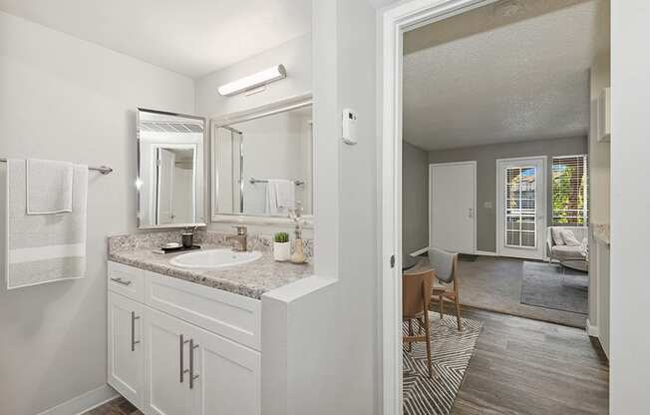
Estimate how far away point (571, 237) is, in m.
4.535
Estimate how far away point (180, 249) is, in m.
1.843
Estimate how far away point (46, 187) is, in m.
1.497
